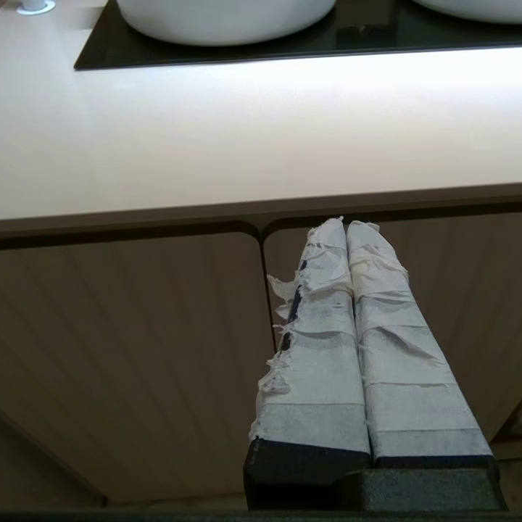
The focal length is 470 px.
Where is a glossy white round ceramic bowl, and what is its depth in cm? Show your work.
Position in the image: (191, 22)
Endpoints: (128, 23), (313, 23)
Apparent size = 313 - 128 = 185 px
True size ≈ 25.4 cm
Depth = focal length * true size / apparent size = 470 * 25.4 / 185 = 64.5 cm
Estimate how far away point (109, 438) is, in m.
0.785
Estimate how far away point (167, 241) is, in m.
0.446
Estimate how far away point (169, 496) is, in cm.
105.4
